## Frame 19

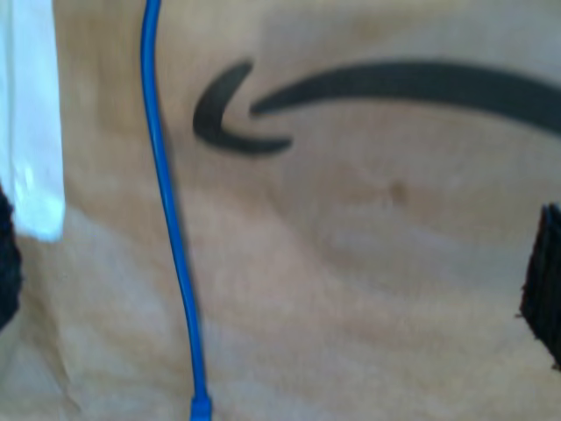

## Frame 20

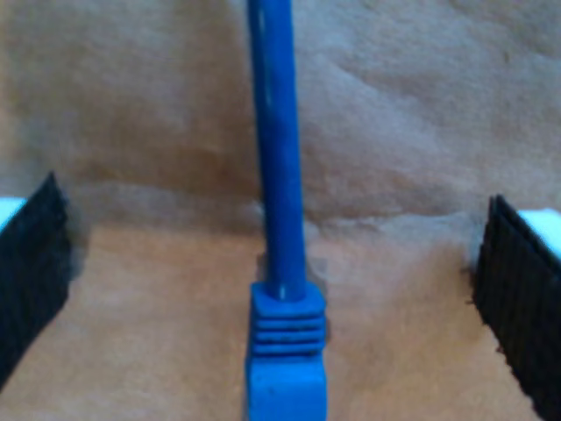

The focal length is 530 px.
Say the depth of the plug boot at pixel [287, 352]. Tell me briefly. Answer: Its depth is about 8.9 cm.
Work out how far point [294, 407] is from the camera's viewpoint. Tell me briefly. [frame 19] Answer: It's about 34.6 cm away.
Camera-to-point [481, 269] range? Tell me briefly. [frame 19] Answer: Depth: 29.7 cm.
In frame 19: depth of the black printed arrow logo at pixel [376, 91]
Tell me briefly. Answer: Approximately 26.8 cm.
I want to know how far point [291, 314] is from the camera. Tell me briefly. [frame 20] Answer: Depth: 8.7 cm.
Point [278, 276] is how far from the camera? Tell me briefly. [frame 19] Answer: It's 31.6 cm away.
